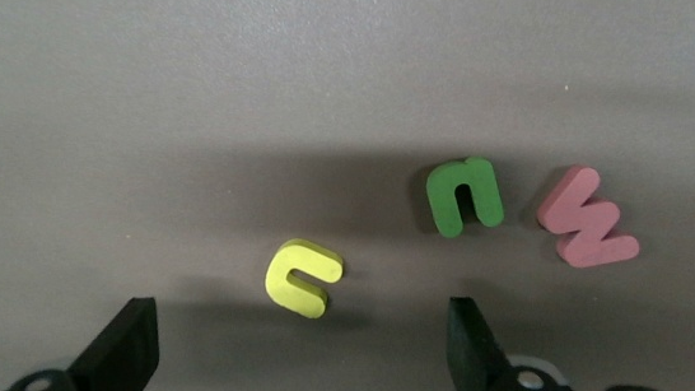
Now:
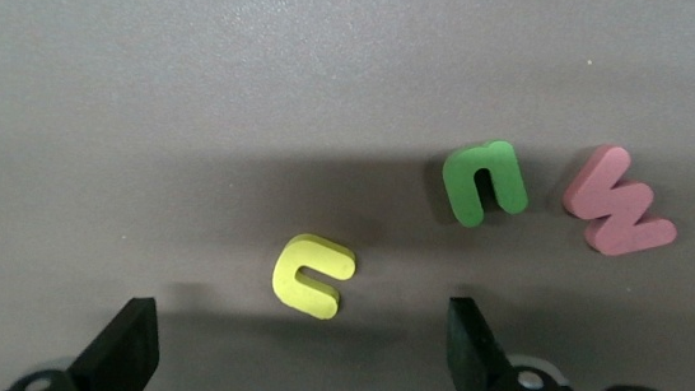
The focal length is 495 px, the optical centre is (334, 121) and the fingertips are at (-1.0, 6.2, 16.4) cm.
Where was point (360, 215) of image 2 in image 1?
[349, 222]
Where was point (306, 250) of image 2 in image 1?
[297, 254]
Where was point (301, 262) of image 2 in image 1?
[292, 265]
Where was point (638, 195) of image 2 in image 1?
[606, 213]
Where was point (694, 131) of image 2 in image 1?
[660, 155]
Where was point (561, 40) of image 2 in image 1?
[541, 66]
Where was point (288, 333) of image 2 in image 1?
[279, 328]
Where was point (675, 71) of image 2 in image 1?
[645, 99]
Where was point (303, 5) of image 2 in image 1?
[301, 26]
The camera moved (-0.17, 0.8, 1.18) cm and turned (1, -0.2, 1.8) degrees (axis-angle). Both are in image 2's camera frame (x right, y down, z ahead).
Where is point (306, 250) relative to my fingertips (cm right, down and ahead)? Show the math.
Same point in image 1: (297, 254)
Lens distortion: small, but the shift is too small to rely on once the turn is undone
Depth by eye ≈ 15.8 cm
Right of the camera = (x - centre x) × depth / focal length = (306 - 334) × 15.8 / 495 = -0.9 cm
Down from the camera = (y - centre y) × depth / focal length = (250 - 121) × 15.8 / 495 = 4.1 cm
Offset = (right, down, depth) - fingertips = (-0.9, 4.1, 15.8) - (-1.0, 6.2, 16.4) = (0.1, -2.1, -0.6) cm
Would the fingertips close on that exact spot? no
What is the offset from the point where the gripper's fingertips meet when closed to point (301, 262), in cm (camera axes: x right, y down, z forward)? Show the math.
Same point in image 1: (292, 265)
Lens distortion: small
Corrected for the turn = (292, 265) rotated by (-1, 0.2, -1.8) degrees = (298, 276)
Parallax in y = 276 - 262 = 14 px
Pixels from centre = 276 - 121 = 155 px
Depth = (focal length × move down - pixels from centre × move ahead) / parallax = (495 × 0.8 - 155 × 1.18) / 14 = (396 - 182.9) / 14 = 213.1 / 14 = 15.2 cm
Right of the camera = (x - centre x) × depth / focal length = (301 - 334) × 15.2 / 495 = -1.0 cm
Down from the camera = (y - centre y) × depth / focal length = (262 - 121) × 15.2 / 495 = 4.3 cm
Offset = (right, down, depth) - fingertips = (-1.0, 4.3, 15.2) - (-1.0, 6.2, 16.4) = (0.0, -1.9, -1.2) cm
Would the fingertips close on that exact spot? no
